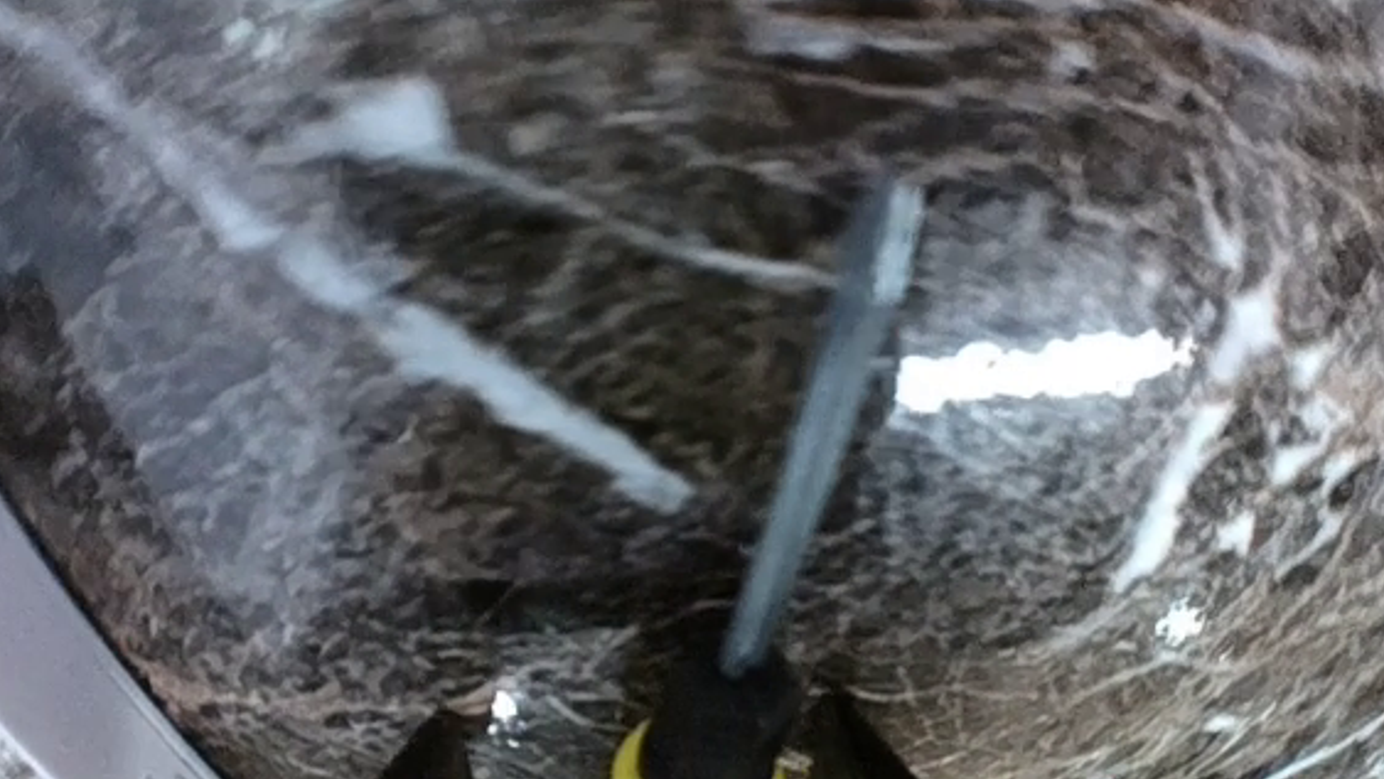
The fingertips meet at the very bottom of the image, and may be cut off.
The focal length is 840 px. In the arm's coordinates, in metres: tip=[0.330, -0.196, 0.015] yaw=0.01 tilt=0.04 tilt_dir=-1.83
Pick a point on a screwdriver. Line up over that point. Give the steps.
Screwdriver: pixel (696, 775)
Where the gripper would land: (644, 752)
Error right in the picture ≈ 0.005 m
Error up in the picture ≈ 0.015 m (as if seen from straight overhead; perspective puts the point's pixel below the landing spot)
Picture right, in the arm's axes = (cos(yaw), sin(yaw)) = (cos(0.01), sin(0.01)) = (1.000, 0.010)
Picture up, in the arm's axes = (-sin(yaw), cos(yaw)) = (-0.010, 1.000)
Move = error right × picture right + error up × picture up = 0.005 × (1.000, 0.010) + 0.015 × (-0.010, 1.000) = (0.005, 0.015) m
Goal = tip + move = (0.330, -0.196) + (0.005, 0.015) = (0.335, -0.181) m
Length of the move = √(0.005² + 0.015²) = 0.016 m
Lined up before the move (within 0.02 m)? 0.016 < 0.02, so yes
